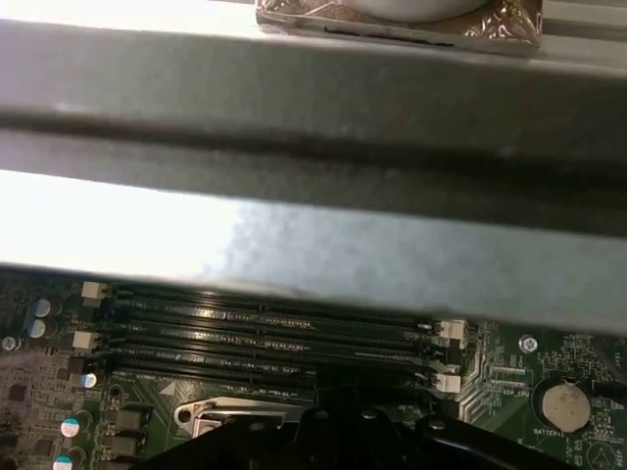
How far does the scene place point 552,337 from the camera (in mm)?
170

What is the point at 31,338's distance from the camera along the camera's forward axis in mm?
172

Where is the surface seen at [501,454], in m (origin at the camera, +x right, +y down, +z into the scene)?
(0.045, 0.052, 0.092)

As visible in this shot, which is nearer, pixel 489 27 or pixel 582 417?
pixel 582 417

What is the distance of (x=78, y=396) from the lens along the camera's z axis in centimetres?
16.8

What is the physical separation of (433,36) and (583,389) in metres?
0.19

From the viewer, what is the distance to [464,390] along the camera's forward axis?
0.17 meters

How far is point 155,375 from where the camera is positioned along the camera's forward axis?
0.553 feet

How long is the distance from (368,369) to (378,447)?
0.07 m

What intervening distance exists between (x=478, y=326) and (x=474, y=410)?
0.117 feet

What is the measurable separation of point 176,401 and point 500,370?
5.57 inches

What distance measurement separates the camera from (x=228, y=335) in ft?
0.56

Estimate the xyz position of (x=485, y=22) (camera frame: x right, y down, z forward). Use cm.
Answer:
(9.6, -11.9, 21.1)

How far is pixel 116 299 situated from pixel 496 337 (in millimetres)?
167

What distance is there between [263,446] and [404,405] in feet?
0.28

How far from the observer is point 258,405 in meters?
0.17

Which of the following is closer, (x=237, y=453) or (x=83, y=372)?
(x=237, y=453)

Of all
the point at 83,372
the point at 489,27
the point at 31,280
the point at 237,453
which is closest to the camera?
the point at 237,453

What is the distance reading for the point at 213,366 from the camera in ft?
0.55

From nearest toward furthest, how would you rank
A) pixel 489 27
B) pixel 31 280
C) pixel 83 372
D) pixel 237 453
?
pixel 237 453 < pixel 83 372 < pixel 31 280 < pixel 489 27

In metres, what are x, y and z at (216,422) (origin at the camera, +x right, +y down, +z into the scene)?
(-0.040, 0.076, 0.161)

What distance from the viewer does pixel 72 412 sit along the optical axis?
0.546ft
